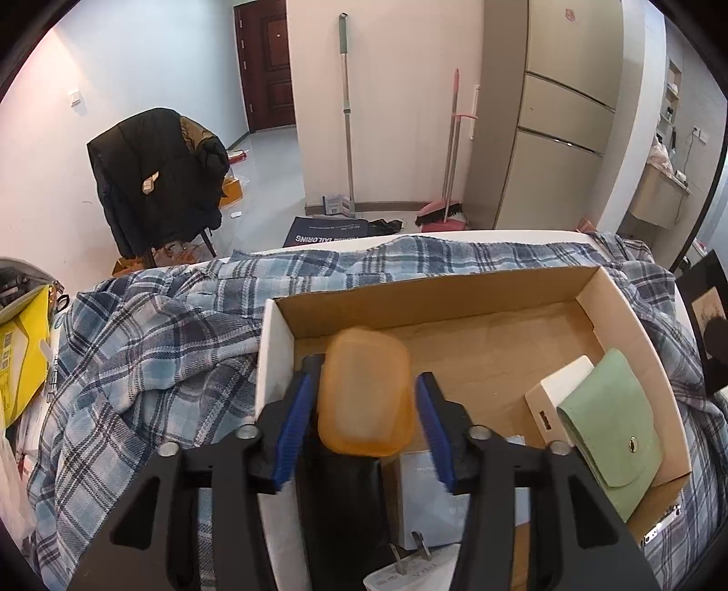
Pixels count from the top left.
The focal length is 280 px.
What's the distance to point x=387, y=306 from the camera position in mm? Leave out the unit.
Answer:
158
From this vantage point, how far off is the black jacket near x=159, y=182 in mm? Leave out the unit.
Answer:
838
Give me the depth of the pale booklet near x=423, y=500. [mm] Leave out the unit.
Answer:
97
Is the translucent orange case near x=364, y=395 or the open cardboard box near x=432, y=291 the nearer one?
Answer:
translucent orange case
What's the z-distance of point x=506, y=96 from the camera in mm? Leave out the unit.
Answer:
811
